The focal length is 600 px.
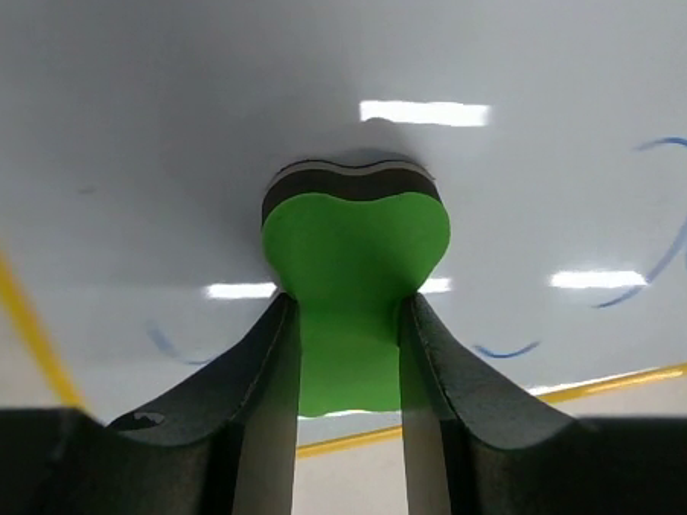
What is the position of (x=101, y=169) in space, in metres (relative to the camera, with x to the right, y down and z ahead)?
(-0.053, -0.019, 0.132)

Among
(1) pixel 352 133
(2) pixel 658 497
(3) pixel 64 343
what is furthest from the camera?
(3) pixel 64 343

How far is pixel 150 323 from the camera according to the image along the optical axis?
16.2 centimetres

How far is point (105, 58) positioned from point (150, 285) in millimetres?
59

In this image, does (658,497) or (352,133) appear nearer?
(658,497)

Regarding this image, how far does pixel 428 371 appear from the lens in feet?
0.30

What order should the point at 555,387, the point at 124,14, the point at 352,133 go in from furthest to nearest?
the point at 555,387 → the point at 352,133 → the point at 124,14

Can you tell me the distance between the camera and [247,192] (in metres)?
0.14

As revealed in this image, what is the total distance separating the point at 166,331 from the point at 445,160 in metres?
0.09

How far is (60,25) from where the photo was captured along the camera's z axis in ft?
0.37

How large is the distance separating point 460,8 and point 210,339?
0.351 ft

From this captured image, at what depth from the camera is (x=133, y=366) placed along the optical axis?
0.17 meters

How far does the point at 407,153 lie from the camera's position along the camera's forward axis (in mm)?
139

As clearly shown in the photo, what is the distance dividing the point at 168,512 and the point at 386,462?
0.18 metres

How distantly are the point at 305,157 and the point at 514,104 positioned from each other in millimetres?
49

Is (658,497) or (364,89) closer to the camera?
(658,497)

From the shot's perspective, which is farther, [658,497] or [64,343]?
[64,343]

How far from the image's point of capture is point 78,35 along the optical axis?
0.11m

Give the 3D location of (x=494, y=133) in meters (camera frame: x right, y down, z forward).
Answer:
(0.036, -0.029, 0.139)

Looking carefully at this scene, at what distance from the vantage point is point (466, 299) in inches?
6.78

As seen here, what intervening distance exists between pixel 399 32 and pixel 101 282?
0.09 meters

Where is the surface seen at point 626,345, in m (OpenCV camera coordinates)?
(0.094, 0.029, 0.196)

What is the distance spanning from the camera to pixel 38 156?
0.13m
